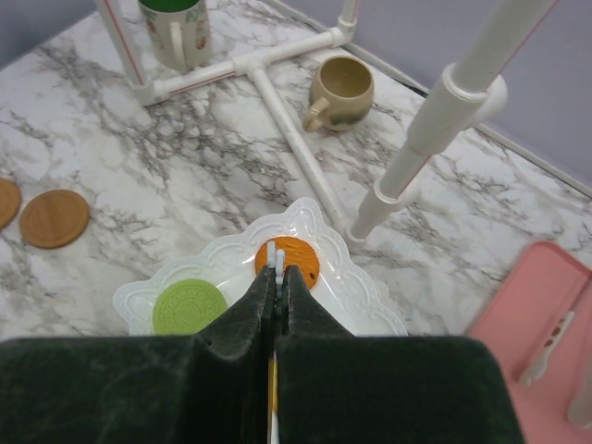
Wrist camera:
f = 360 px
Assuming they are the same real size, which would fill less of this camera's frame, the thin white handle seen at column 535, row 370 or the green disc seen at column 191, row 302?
the thin white handle
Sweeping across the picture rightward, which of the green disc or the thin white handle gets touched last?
the thin white handle
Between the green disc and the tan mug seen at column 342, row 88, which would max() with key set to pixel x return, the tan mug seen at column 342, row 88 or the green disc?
the tan mug
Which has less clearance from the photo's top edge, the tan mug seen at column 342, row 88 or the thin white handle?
the tan mug
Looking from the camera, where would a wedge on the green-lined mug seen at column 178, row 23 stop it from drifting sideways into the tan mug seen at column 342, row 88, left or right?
right
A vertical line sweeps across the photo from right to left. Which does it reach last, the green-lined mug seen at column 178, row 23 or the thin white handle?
the green-lined mug
